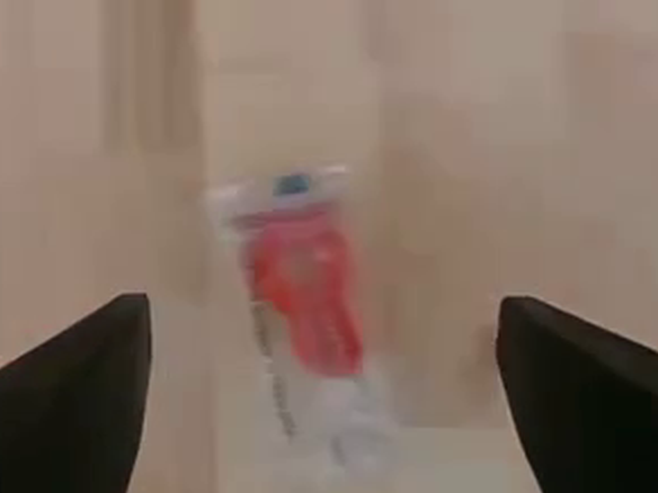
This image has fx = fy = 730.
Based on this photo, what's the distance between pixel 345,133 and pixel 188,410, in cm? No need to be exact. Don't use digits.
nine centimetres
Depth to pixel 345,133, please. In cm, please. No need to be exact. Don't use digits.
nineteen centimetres
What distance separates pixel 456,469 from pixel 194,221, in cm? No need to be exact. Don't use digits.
nine centimetres
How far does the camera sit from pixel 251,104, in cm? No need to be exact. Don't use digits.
nineteen centimetres
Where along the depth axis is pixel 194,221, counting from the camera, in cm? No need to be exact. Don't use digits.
nineteen centimetres
